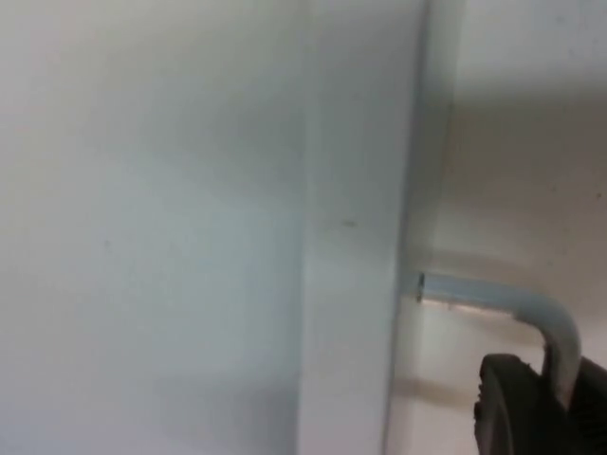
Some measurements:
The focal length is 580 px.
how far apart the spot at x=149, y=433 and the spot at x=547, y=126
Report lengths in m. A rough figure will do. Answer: Measured point to point, the spot at x=149, y=433 and the spot at x=547, y=126 are 0.15 meters apart.
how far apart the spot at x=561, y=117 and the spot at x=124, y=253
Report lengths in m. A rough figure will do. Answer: Measured point to point, the spot at x=561, y=117 and the spot at x=124, y=253 are 0.12 meters apart.
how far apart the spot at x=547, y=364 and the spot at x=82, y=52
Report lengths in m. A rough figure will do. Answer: Measured point to point, the spot at x=547, y=364 and the spot at x=82, y=52 are 0.13 meters apart.
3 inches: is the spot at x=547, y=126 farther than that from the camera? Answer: Yep
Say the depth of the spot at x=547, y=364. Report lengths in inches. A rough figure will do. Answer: Along the camera's viewing axis, the spot at x=547, y=364 is 5 inches out.
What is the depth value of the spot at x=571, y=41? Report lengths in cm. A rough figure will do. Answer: The camera is separated from the spot at x=571, y=41 by 11 centimeters.
